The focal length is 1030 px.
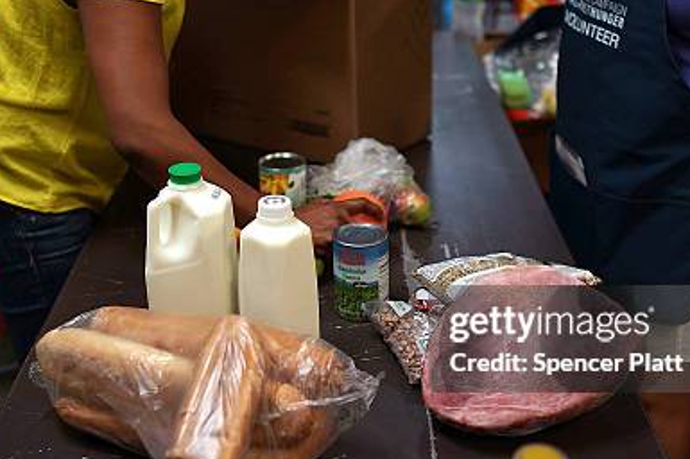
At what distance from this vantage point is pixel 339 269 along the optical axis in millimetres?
1429

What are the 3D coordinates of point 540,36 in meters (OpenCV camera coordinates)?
(0.57, -0.56, 3.00)

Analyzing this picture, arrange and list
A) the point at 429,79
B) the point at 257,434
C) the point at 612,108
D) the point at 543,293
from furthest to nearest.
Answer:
1. the point at 429,79
2. the point at 612,108
3. the point at 543,293
4. the point at 257,434

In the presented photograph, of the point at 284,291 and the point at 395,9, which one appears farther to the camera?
the point at 395,9

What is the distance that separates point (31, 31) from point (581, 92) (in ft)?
3.11

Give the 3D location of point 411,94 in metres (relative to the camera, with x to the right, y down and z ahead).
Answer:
(0.13, -0.27, 2.09)

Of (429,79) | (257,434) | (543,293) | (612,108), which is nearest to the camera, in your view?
(257,434)

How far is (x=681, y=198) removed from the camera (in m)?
1.75

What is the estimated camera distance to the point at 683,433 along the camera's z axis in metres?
2.00

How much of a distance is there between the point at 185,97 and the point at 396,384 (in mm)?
1077

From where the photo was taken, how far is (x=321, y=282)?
5.10 ft

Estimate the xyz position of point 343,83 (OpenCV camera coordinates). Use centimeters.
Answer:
(0, -27, 191)

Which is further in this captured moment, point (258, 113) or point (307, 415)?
point (258, 113)

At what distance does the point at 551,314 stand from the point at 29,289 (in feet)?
3.27

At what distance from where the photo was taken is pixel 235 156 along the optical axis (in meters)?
2.10

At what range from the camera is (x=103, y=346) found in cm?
119

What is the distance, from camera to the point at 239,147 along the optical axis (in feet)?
7.00

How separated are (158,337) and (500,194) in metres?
0.87

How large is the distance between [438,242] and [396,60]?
477mm

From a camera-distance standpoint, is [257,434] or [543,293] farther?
[543,293]

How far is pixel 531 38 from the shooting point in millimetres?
2998

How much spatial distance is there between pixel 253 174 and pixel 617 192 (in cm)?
68

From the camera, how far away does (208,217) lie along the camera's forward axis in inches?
50.5
